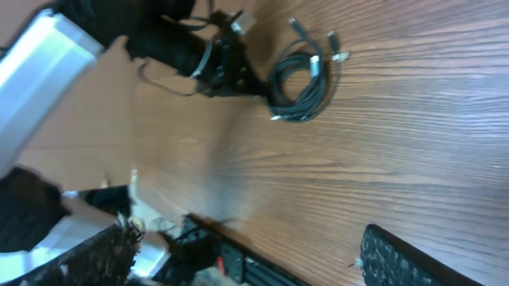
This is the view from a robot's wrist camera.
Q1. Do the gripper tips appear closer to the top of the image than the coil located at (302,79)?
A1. no

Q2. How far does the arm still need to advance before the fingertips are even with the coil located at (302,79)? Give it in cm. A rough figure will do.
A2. 34 cm

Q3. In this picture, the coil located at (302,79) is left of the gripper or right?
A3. right

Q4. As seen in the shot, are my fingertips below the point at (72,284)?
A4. no

